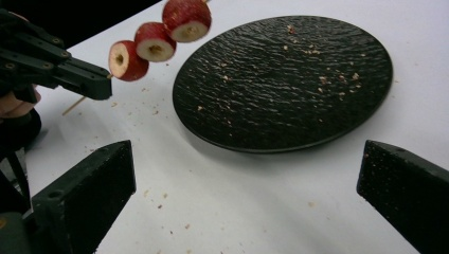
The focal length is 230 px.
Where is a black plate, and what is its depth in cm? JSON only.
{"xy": [284, 83], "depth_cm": 23.1}
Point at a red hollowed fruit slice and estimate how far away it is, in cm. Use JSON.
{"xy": [185, 13], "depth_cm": 13.6}
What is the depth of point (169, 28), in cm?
14.3
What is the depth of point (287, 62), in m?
0.250
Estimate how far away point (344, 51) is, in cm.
23.1
